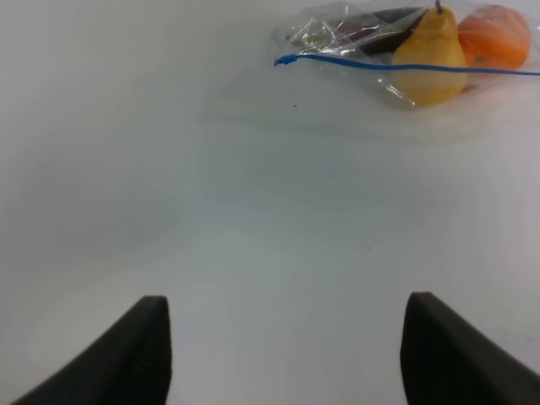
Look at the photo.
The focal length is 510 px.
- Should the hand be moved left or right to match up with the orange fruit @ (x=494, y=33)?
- right
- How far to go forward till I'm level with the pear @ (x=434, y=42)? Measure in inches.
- 14.6 in
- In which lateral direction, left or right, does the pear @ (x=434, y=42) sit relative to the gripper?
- right
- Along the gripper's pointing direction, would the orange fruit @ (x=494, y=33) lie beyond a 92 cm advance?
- no
